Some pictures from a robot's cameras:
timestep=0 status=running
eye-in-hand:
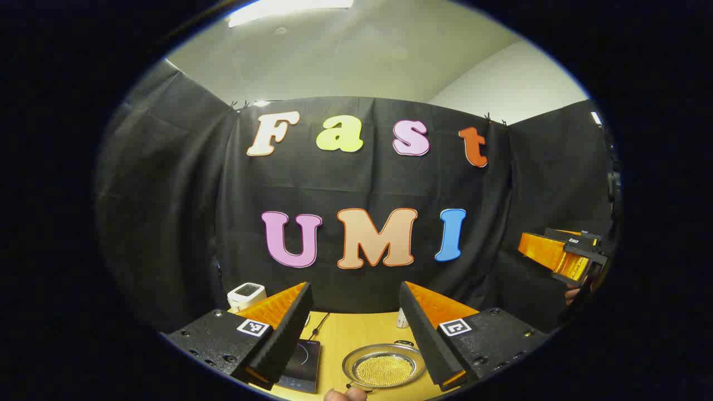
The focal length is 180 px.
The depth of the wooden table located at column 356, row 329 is 61.9 cm.
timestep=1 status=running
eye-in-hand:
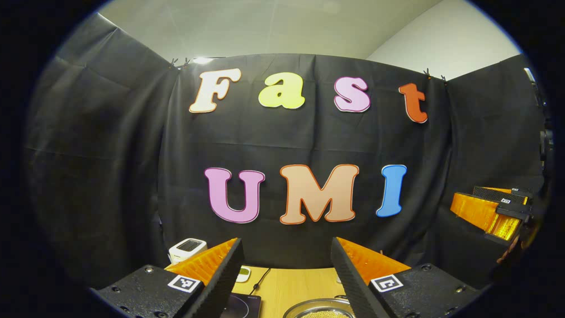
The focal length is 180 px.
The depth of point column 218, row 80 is 80.8 cm.
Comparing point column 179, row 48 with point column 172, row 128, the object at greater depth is point column 179, row 48.
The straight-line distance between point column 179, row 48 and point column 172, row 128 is 147.6 cm.
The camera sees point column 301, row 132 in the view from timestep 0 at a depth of 75.4 cm.
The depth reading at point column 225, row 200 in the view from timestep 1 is 77.9 cm.
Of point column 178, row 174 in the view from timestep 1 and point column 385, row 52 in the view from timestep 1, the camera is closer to point column 178, row 174 in the view from timestep 1.
